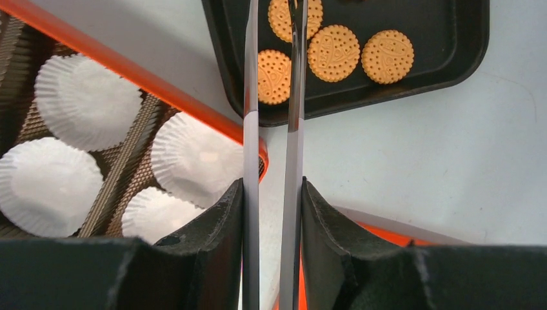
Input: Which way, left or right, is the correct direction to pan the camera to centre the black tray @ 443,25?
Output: right
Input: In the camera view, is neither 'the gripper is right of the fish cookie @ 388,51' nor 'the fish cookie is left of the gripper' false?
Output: no
